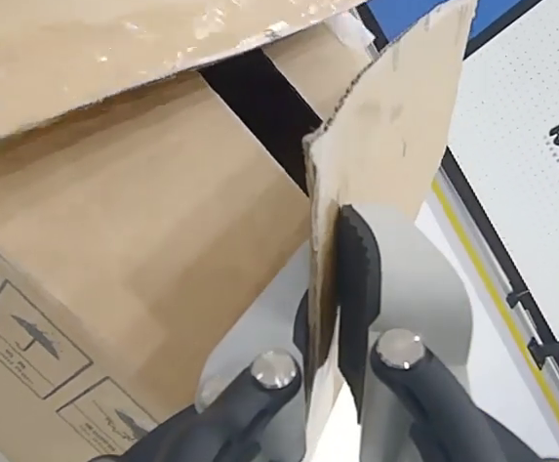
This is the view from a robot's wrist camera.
Q: is the point at column 502, row 286 further away than 1 metre from cam
A: yep
Q: Where along the depth axis is the point at column 517, row 412, counting from the camera? Use m. Answer in a sentence.
A: From the lens, the point at column 517, row 412 is about 1.85 metres away.
Q: Tell me how far it is between the point at column 519, row 223 and the point at column 486, row 134. Use m. Answer in a sentence.
A: A straight line from the point at column 519, row 223 to the point at column 486, row 134 would be 0.47 metres long.
Q: If I'm looking through this camera, how far away is the point at column 486, row 134? Use m. Answer in a sentence.
A: The camera is separated from the point at column 486, row 134 by 2.25 metres.
Q: The point at column 481, row 385 and the point at column 517, row 412: distance? Use m. Answer in a sentence.
A: The vector from the point at column 481, row 385 to the point at column 517, row 412 has a length of 0.26 metres.
Q: The point at column 481, row 385 is how far from the camera? Use m. Answer in a sentence.
A: As far as I can tell, the point at column 481, row 385 is 1.76 metres from the camera.
Q: For the log: distance between the point at column 476, row 91 and the point at column 502, row 286? Use m. Answer in a sentence.
A: The point at column 476, row 91 and the point at column 502, row 286 are 1.00 metres apart.
Q: How far is the point at column 476, row 91 from me, looking through this camera? Use m. Answer in a sentence.
A: The range from the camera to the point at column 476, row 91 is 2.24 metres.
